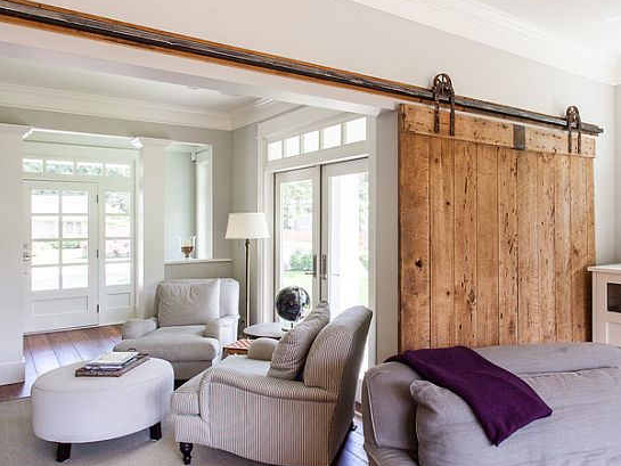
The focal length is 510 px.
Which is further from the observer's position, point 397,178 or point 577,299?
point 577,299

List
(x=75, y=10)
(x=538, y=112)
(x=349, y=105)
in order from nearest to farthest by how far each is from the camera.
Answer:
(x=75, y=10) → (x=349, y=105) → (x=538, y=112)

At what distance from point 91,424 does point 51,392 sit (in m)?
0.30

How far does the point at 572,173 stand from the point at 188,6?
8.58 ft

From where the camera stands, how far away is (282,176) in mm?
5360

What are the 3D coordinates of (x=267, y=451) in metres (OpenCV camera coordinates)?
(-0.23, 1.23, 2.90)

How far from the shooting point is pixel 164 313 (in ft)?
16.6

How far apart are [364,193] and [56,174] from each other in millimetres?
4728

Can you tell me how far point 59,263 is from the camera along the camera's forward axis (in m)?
7.12

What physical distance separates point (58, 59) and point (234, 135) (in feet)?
14.4

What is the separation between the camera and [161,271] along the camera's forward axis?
19.0ft

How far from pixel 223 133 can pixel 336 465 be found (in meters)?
4.36

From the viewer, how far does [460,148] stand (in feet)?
9.06

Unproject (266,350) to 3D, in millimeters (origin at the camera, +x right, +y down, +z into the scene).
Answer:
(-299, 841, 3704)

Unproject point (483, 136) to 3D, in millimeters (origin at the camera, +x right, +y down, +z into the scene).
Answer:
(1017, -568, 2845)

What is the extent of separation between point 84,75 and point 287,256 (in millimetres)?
2430

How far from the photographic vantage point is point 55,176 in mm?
7063

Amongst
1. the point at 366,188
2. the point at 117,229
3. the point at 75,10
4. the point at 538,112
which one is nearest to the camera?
the point at 75,10

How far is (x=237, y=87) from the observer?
2.27 metres

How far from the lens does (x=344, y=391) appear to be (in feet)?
9.64

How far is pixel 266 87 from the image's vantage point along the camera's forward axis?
227 centimetres

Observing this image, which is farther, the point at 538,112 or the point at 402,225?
the point at 538,112

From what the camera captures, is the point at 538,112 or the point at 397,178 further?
the point at 538,112
